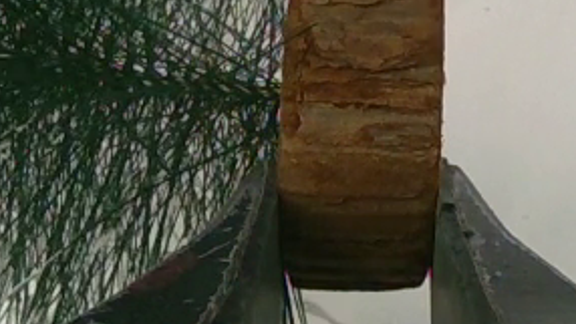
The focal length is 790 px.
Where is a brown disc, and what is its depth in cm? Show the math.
Pixel: (359, 147)
Opposite edges: (283, 89), (442, 94)
Apparent size = sqrt((442 - 283)^2 + (94 - 89)^2) = 159 px
Physical size ≈ 2.5 cm
Distance = focal length * physical size / apparent size = 790 * 2.5 / 159 = 12.4 cm
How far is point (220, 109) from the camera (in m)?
0.166
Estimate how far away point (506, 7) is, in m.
0.528
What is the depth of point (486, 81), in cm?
50.5
